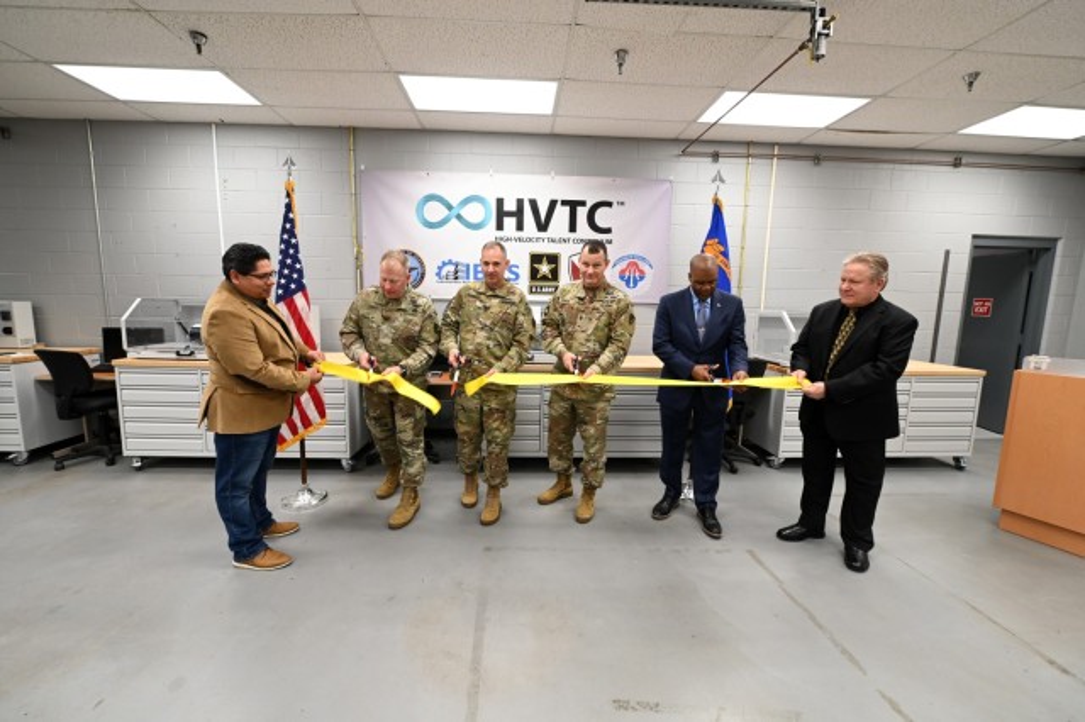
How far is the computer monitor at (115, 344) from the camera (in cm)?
389.5
